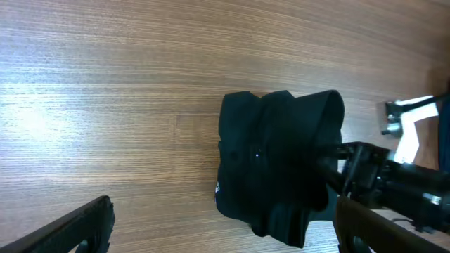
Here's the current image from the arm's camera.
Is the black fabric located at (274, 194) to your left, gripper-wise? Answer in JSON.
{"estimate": false}

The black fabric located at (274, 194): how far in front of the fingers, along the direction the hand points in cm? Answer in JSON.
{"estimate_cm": 18.4}

